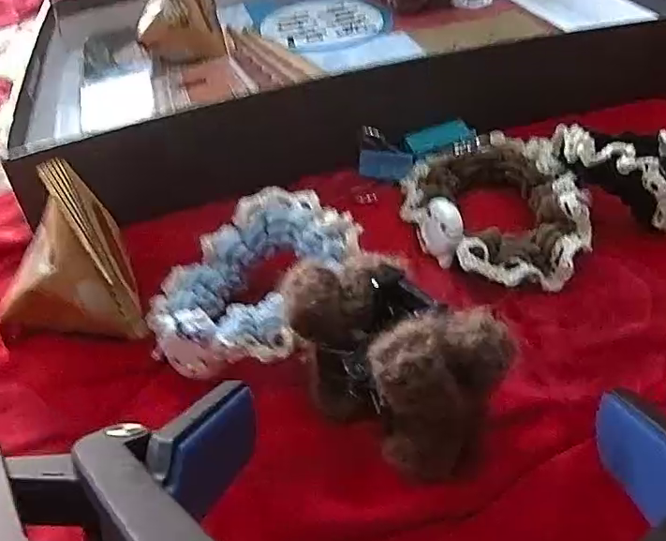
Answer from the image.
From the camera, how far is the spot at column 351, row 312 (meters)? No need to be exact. ~0.16 meters
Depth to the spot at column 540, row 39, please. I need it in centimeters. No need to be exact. ~27 centimeters
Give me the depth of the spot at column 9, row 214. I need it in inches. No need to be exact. ~11 inches
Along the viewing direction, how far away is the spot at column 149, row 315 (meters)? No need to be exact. ~0.22 meters
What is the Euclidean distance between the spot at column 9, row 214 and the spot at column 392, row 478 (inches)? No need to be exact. ~8 inches
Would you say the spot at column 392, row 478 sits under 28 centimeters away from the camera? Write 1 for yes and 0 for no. 1
